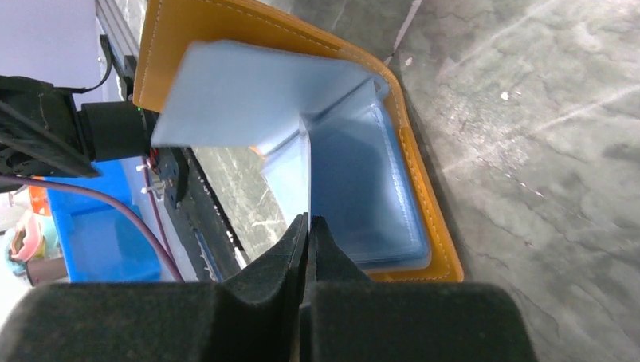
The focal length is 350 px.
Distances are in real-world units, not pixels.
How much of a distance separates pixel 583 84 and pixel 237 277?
96mm

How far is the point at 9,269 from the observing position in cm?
258.5

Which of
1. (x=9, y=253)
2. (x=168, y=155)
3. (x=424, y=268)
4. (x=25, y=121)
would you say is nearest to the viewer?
(x=424, y=268)

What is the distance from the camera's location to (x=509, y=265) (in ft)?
0.353

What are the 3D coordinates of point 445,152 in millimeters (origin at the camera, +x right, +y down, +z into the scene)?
(43, -10, 118)

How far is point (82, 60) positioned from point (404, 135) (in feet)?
2.178

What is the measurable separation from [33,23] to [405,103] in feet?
2.082

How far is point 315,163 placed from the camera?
149 mm

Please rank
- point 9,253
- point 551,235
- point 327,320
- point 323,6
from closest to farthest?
point 327,320 → point 551,235 → point 323,6 → point 9,253

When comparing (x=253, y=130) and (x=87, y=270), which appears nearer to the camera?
(x=253, y=130)

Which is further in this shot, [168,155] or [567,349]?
[168,155]

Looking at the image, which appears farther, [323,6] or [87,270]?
[87,270]

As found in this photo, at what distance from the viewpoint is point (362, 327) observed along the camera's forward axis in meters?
0.030

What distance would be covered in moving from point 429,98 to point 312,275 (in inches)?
2.90

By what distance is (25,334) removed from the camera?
3.1cm

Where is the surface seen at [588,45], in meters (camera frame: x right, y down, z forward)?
(0.065, -0.033, 0.082)

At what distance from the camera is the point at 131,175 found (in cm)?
57.7

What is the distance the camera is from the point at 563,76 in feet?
0.284

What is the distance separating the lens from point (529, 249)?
10.2cm

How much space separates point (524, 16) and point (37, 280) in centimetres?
324.1

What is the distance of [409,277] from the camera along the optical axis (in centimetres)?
13.0

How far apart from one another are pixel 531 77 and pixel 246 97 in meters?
0.098

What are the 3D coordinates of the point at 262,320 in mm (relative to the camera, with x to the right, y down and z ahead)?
(-8, 18, 46)
